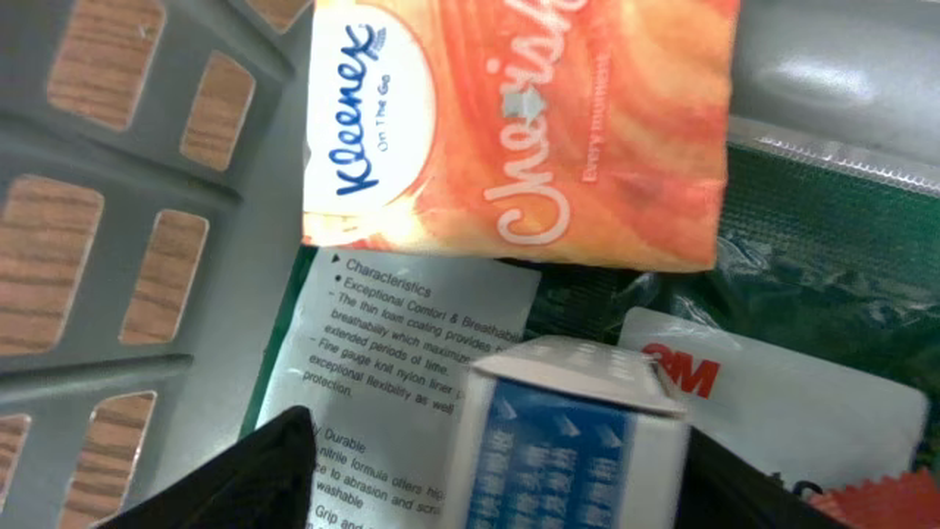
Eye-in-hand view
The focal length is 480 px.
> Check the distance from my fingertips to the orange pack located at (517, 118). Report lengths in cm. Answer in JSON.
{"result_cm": 6}
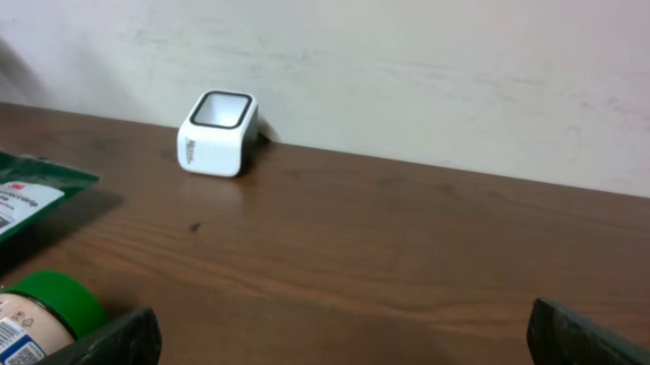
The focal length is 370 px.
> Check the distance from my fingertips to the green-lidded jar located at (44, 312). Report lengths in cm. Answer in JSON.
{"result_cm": 22}
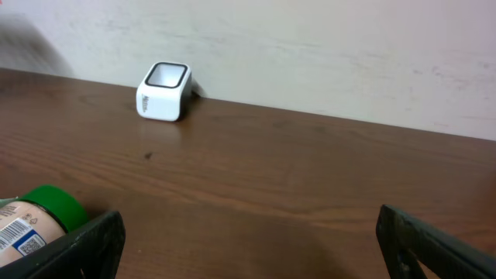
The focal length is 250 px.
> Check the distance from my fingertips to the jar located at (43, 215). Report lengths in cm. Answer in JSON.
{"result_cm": 21}
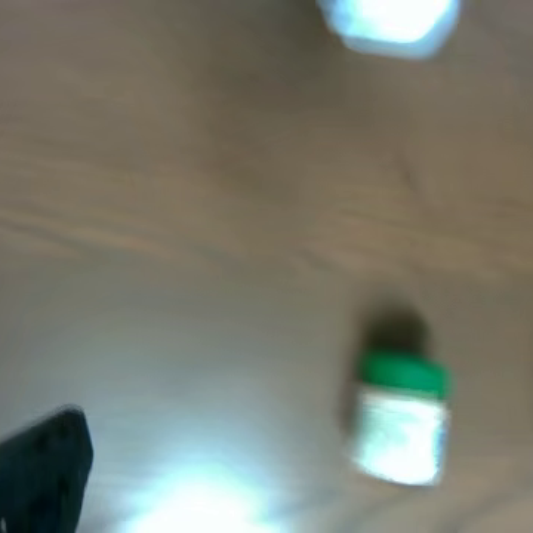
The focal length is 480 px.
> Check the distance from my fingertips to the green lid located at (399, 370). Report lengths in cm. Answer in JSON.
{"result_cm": 27}
